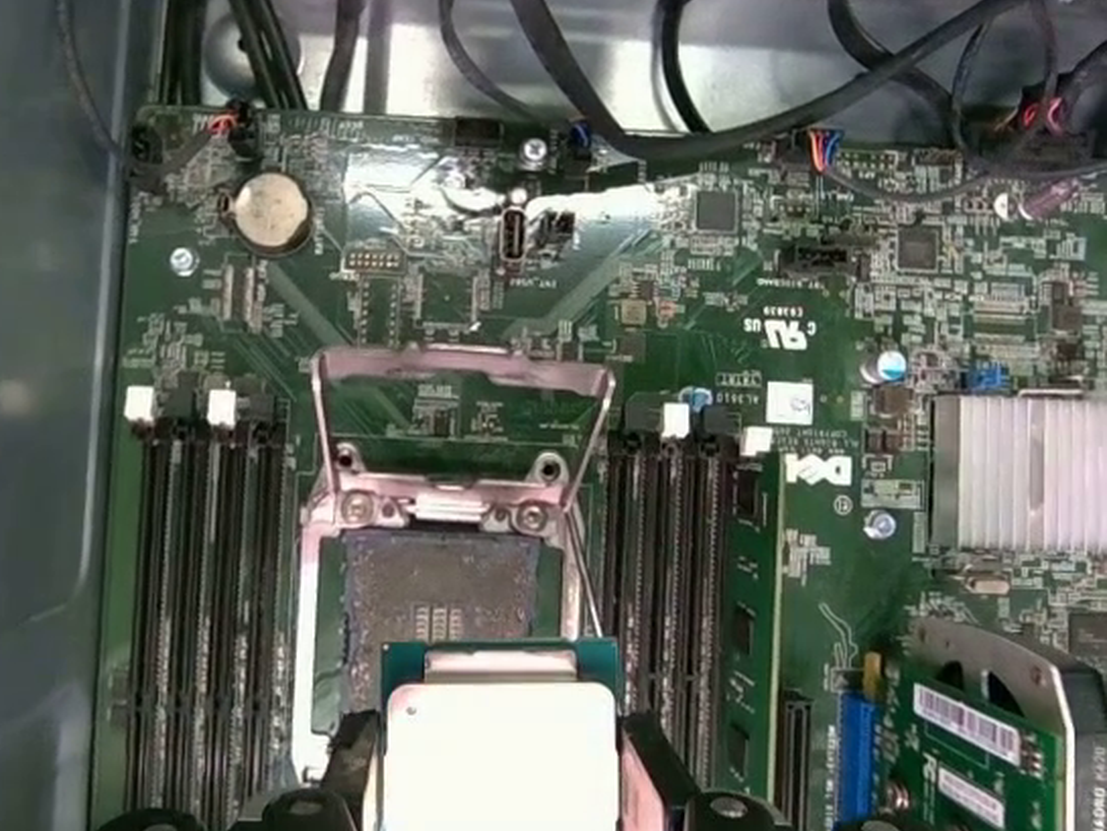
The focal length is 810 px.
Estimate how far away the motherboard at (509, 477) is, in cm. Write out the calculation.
Physical size: about 26.5 cm
Edge pixels: (113, 464), (1089, 498)
Apparent size = sqrt((1089 - 113)^2 + (498 - 464)^2) = 977 px
Distance from the camera = focal length * physical size / apparent size = 810 * 26.5 / 977 = 22.0 cm
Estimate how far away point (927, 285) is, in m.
0.227
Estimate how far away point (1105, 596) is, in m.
0.225
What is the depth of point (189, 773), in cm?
21.4
